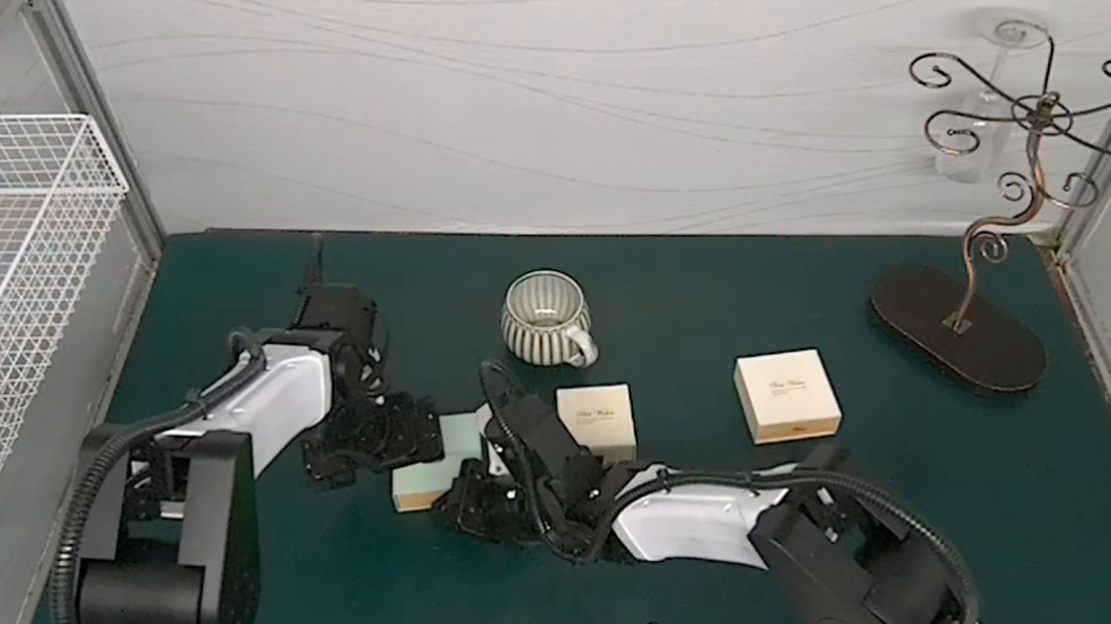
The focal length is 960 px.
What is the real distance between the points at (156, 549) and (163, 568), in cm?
1.6
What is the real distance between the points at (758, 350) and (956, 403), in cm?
26.9
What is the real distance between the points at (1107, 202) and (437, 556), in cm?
92.5
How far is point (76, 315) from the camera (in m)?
0.739
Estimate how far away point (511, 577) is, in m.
0.934
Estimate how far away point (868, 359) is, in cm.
116.0
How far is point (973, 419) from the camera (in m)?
1.082
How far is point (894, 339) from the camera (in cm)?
114.7
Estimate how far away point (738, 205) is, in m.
1.209
